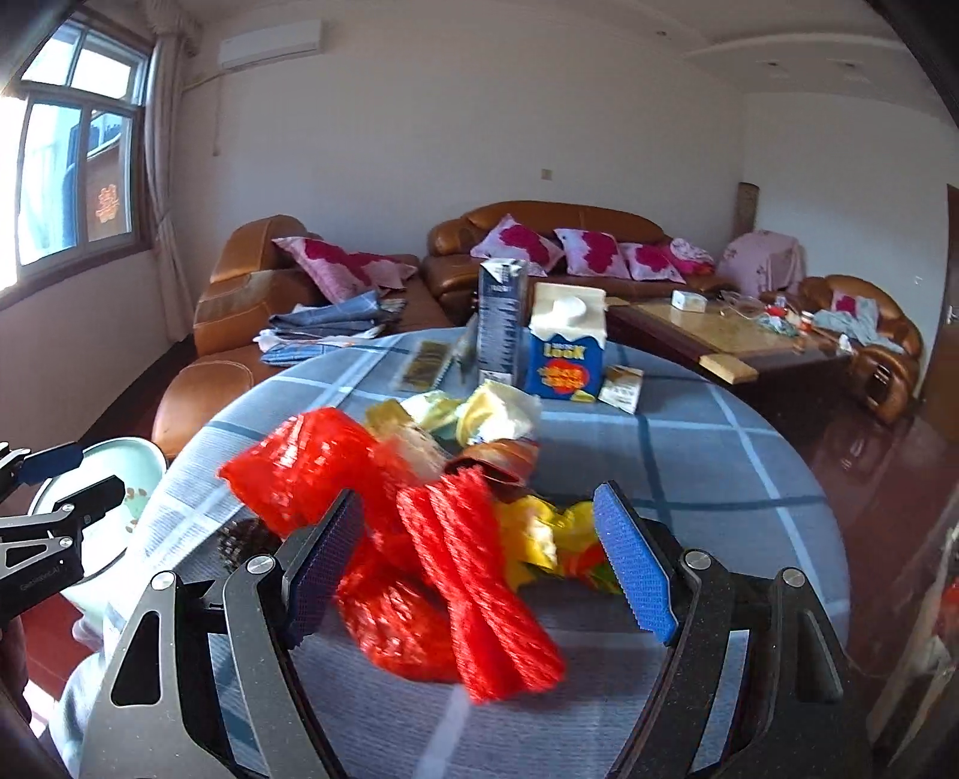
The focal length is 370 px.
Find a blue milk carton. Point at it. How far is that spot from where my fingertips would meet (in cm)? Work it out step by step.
Where the fingertips would meet: at (477, 495), depth: about 12.9 cm
Blue milk carton: at (567, 323), depth: about 33.0 cm
Forward = object depth - fingertip depth = 33.0 - 12.9 = 20.1 cm
Right of the fingertips: about 8.5 cm
Down from the fingertips: about -10.1 cm
Straight-line distance = sqrt(forward^2 + right^2 + down^2) = sqrt(20.1^2 + 8.5^2 + (-10.1)^2) = 24.0 cm
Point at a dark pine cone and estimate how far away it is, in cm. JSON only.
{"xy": [241, 539], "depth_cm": 15.2}
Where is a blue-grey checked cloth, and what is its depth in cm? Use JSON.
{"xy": [697, 461], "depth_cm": 26.0}
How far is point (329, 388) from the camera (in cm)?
37.1
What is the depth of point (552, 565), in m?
0.14
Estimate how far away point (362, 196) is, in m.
2.26
